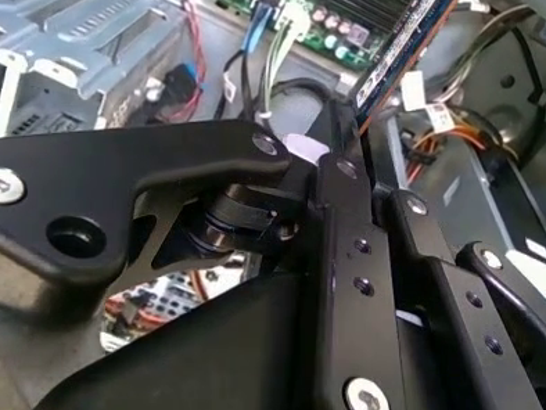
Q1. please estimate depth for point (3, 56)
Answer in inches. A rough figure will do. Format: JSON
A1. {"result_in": 9}

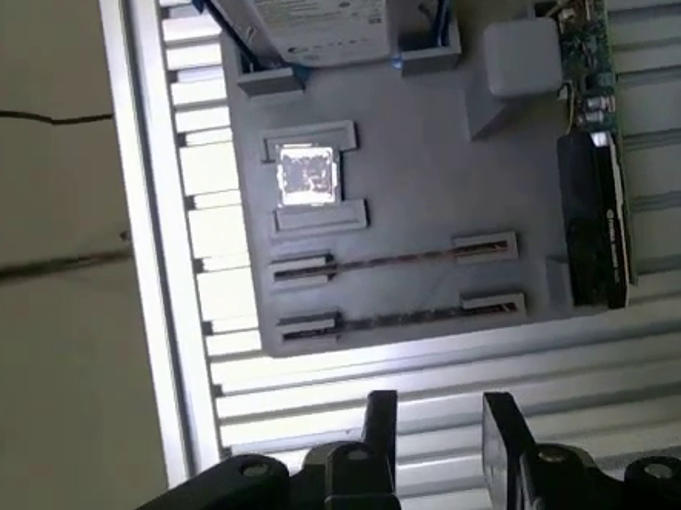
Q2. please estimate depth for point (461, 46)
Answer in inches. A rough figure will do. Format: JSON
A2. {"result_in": 14}

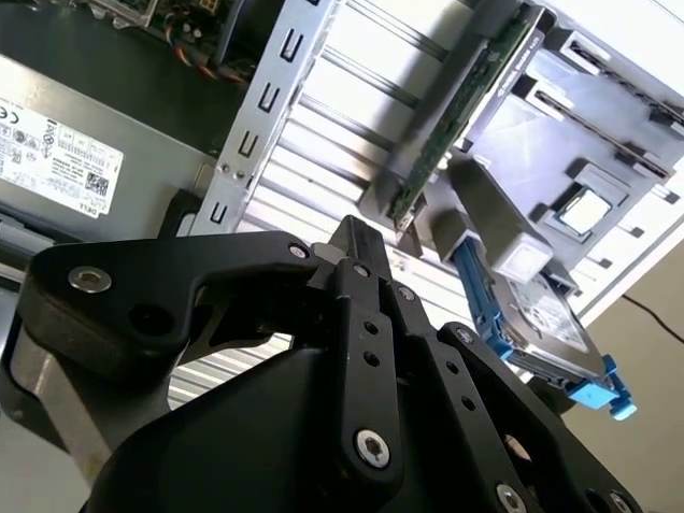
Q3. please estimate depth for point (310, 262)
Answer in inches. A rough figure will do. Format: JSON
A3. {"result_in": 4}

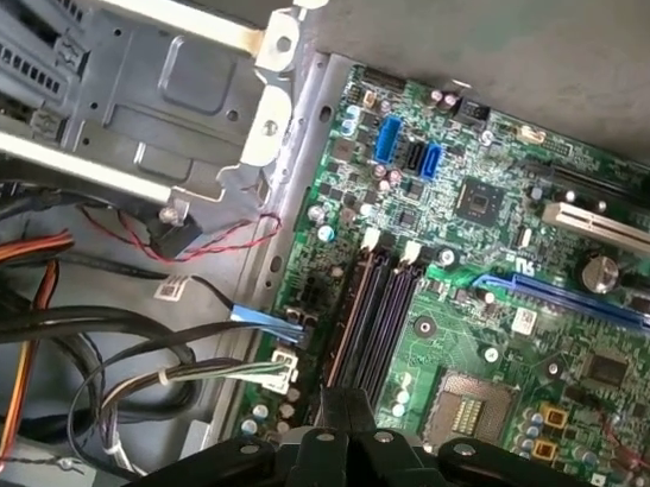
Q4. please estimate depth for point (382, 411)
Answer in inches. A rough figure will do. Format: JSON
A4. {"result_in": 10}

